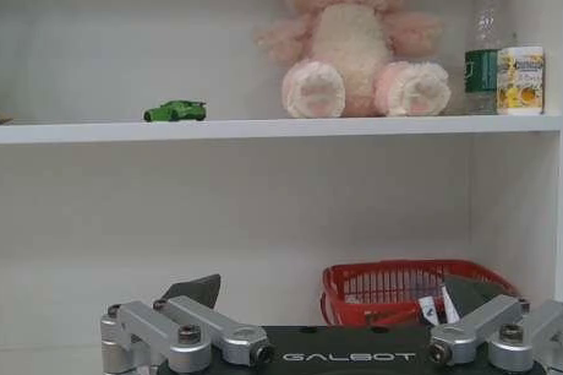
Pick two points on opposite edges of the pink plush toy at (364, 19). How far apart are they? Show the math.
Physical size: about 20.5 cm
Edges: (280, 21), (437, 18)
Apparent size = sqrt((437 - 280)^2 + (21 - 18)^2) = 157 px
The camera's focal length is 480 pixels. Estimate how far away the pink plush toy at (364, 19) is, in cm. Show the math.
Distance from the camera = focal length * physical size / apparent size = 480 * 20.5 / 157 = 62.7 cm
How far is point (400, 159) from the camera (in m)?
0.776
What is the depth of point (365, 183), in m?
0.774
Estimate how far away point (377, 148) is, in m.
0.770
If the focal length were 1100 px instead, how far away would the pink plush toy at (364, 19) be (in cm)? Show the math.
Distance from the camera = focal length * physical size / apparent size = 1100 * 20.5 / 157 = 143.6 cm
